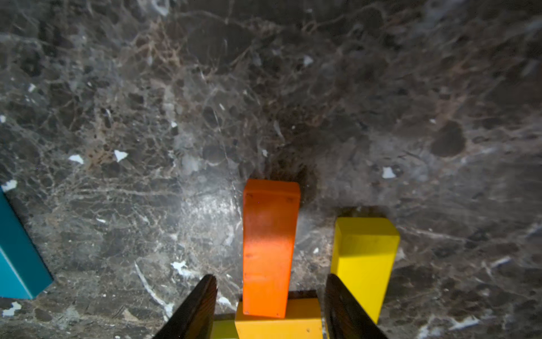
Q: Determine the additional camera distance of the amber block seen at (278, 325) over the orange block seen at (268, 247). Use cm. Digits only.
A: 2.4
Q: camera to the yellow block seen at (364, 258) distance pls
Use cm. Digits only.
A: 10.5
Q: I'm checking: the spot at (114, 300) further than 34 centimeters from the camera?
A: no
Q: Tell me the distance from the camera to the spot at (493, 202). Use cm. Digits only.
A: 10.4
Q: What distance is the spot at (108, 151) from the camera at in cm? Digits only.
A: 10.8
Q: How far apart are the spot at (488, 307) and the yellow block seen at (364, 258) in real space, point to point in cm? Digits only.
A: 11.3
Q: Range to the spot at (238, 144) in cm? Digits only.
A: 10.2
